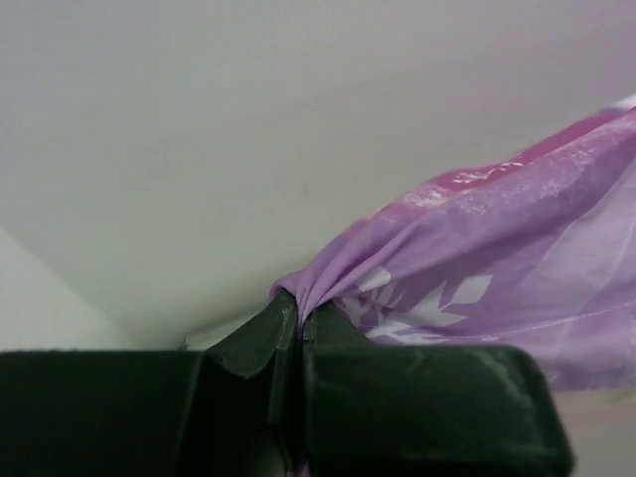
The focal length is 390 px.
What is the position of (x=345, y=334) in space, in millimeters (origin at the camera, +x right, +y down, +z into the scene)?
(6, 21, 90)

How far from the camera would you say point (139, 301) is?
649 mm

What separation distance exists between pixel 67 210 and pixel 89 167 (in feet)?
0.24

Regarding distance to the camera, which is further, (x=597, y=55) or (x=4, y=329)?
(x=597, y=55)

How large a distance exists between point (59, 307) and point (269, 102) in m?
0.40

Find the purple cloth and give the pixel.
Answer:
(477, 288)

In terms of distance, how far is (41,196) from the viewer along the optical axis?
0.48 m

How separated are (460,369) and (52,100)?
50.6cm

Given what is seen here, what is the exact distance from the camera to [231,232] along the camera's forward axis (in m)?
0.60

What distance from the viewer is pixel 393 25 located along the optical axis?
456 millimetres

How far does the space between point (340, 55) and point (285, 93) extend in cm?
8.0

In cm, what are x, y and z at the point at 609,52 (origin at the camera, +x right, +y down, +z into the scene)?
(43.0, -28.5, 57.1)

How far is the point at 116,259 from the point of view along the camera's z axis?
1.886ft

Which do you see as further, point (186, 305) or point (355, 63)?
point (186, 305)

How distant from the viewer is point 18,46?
369mm

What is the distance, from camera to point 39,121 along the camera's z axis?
41.9cm

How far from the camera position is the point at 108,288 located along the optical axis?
0.61m
